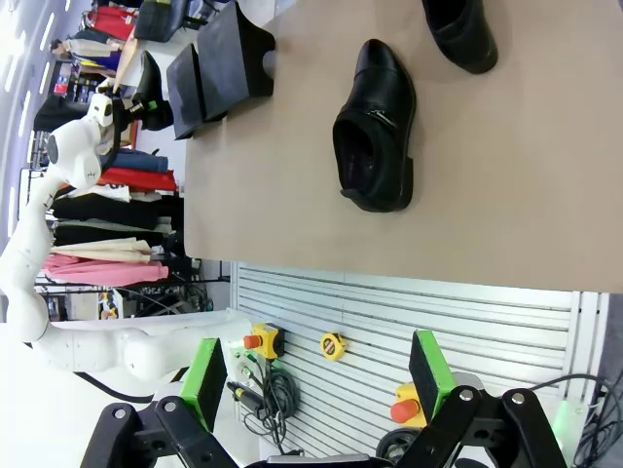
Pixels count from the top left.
What's the range from the camera to point <299, 216>? (in inches)
Answer: 26.4in
What's the range from the camera to point <228, 426>? (in inches)
Answer: 43.8in
What's the range from the camera to point <600, 162>? (in inches)
Answer: 11.1in
What's the range from the camera to point <349, 280>? (in inches)
Answer: 29.7in
What's the range from the camera to point <528, 248>? (in inches)
Answer: 14.0in
What's the range from the camera to point <9, 196>? (in inches)
Answer: 137.7in
